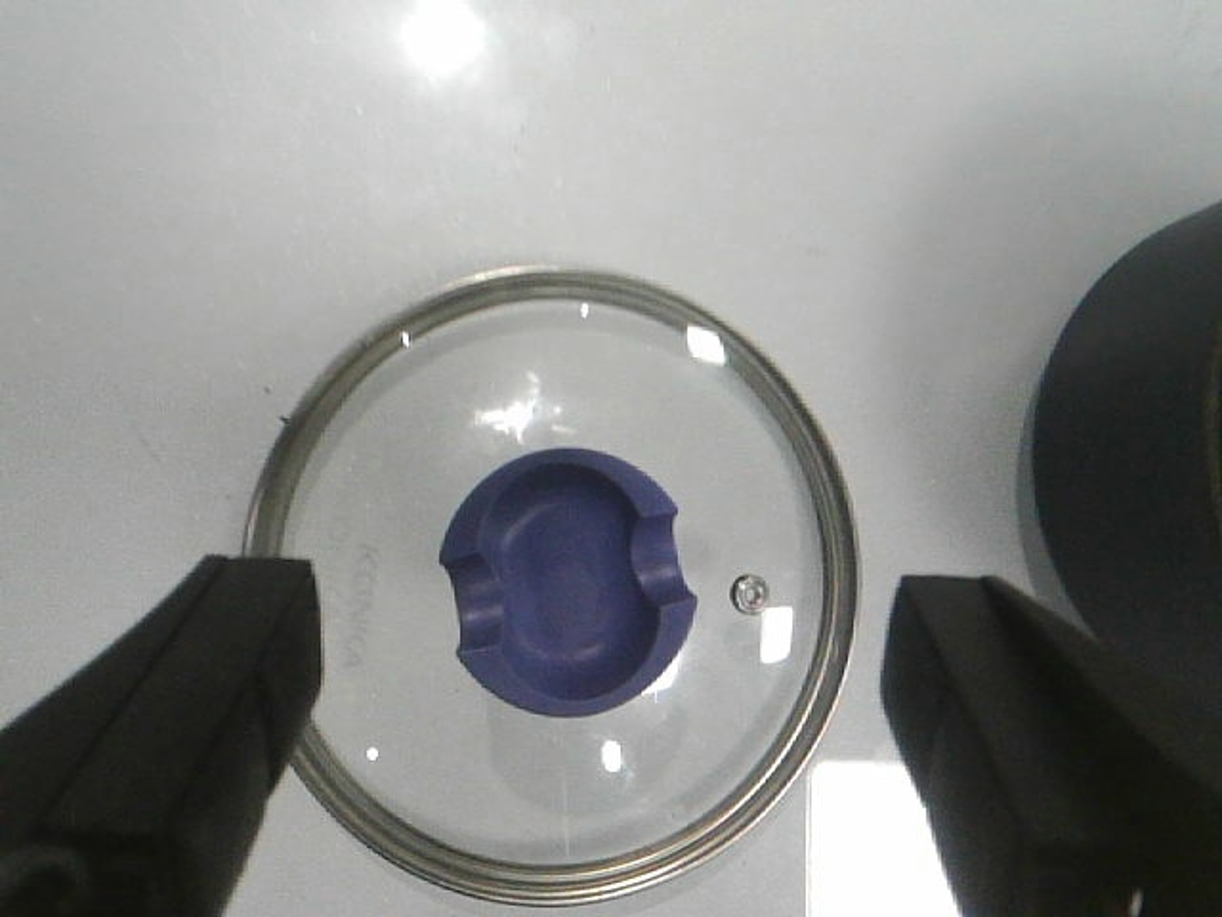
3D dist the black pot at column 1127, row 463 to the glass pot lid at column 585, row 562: 0.14 m.
